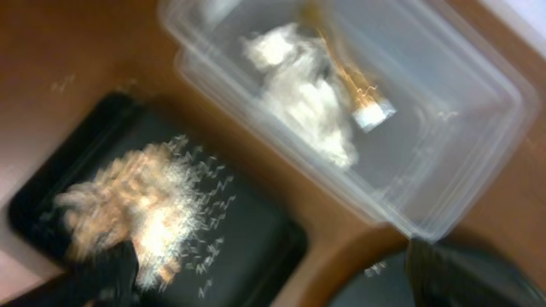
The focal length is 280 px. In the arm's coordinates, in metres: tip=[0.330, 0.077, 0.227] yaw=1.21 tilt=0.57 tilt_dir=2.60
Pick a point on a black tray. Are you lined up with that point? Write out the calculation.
Black tray: at (262, 251)
Spot straight below the gripper: (249, 203)
Error right in the picture ~ 0.015 m
Error up in the picture ~ -0.055 m
Picture right, in the arm's axes = (cos(yaw), sin(yaw)) = (cos(1.21), sin(1.21)) = (0.353, 0.936)
Picture up, in the arm's axes = (-sin(yaw), cos(yaw)) = (-0.936, 0.353)
Move = error right * picture right + error up * picture up = 0.015 * (0.353, 0.936) + (-0.055) * (-0.936, 0.353) = (0.057, -0.005) m
Target = tip + move = (0.330, 0.077) + (0.057, -0.005) = (0.387, 0.072) m
Distance to move = sqrt(0.057**2 + (-0.005)**2) = 0.057 m
Lined up (within 0.02 m)? 0.057 >= 0.02, so no
